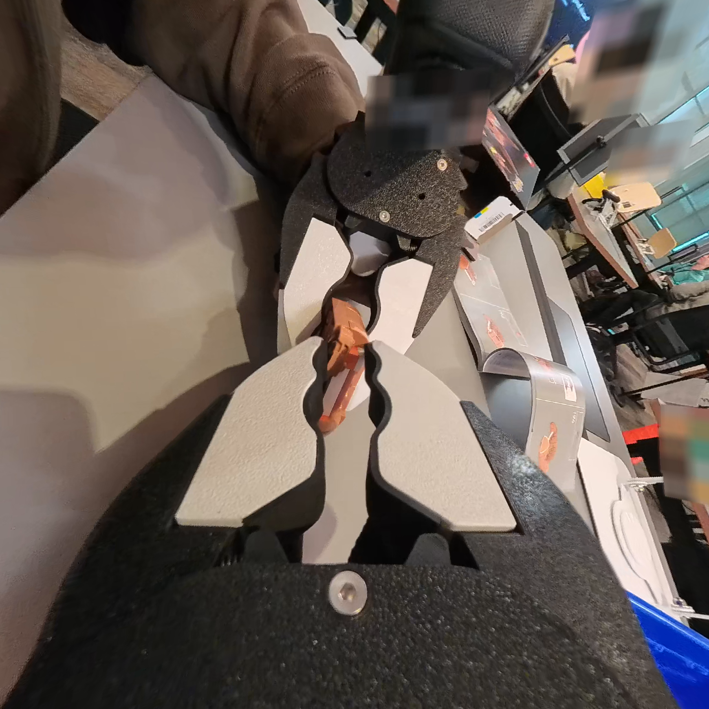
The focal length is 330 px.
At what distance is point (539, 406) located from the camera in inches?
12.52

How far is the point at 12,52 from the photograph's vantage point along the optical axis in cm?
13.6

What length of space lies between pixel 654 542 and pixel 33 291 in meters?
0.71

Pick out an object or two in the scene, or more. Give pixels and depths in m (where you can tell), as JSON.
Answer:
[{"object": "open instruction booklet", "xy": [528, 375]}, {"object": "model", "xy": [344, 333], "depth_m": 0.143}]

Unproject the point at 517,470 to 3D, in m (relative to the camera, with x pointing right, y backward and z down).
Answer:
(0.037, -0.075, 0.027)

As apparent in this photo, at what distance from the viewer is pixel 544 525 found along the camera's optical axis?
6.4 centimetres

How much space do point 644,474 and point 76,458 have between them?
3695mm

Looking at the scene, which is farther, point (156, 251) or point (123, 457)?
point (156, 251)

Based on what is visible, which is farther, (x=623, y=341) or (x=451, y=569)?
(x=623, y=341)

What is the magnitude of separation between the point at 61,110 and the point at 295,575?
16.97 inches

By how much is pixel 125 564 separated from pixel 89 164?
233 millimetres

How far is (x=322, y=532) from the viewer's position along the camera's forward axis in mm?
185

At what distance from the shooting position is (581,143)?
66.58 inches

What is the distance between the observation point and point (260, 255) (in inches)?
9.56

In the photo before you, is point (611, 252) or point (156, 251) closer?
point (156, 251)

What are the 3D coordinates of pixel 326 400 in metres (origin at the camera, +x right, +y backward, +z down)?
(-0.014, -0.155, 0.023)

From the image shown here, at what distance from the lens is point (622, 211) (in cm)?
235.0

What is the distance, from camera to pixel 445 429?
8.5 centimetres
